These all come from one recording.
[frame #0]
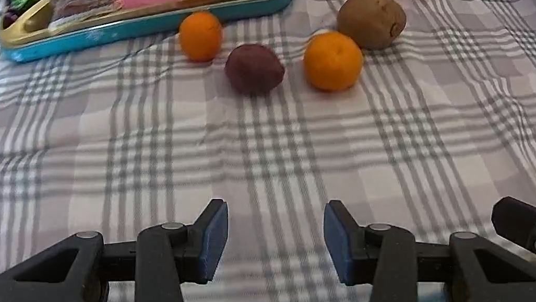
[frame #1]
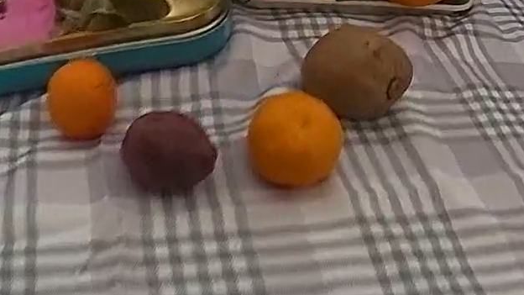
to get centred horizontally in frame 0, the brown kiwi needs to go left.
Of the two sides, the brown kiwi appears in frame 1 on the right.
